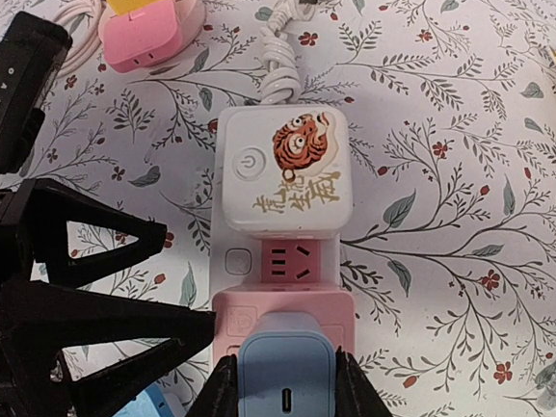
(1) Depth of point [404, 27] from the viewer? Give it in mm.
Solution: 250
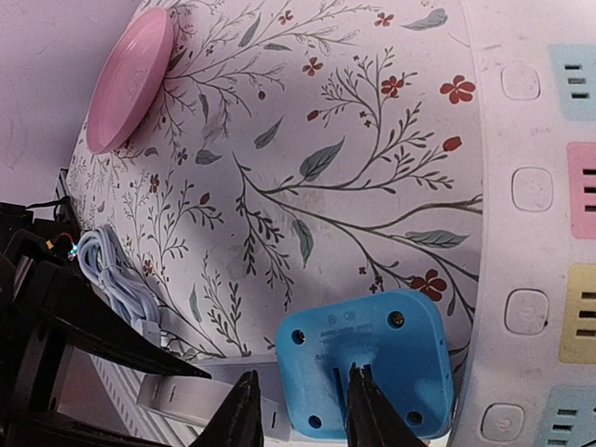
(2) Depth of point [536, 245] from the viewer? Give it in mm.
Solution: 86
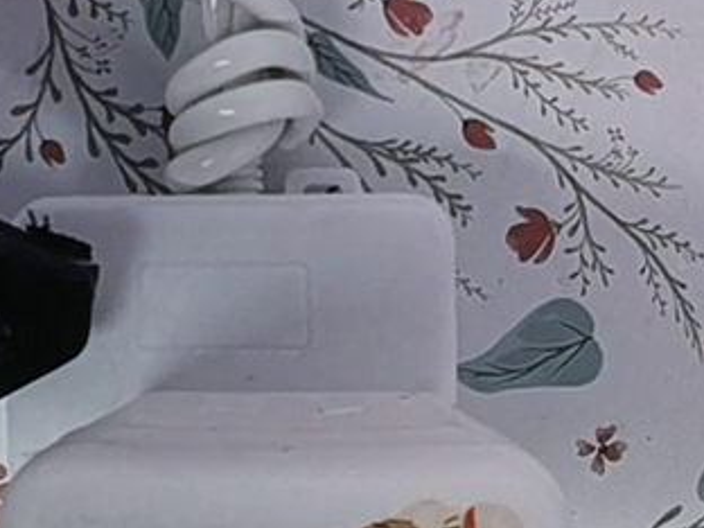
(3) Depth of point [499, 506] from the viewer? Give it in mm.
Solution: 68
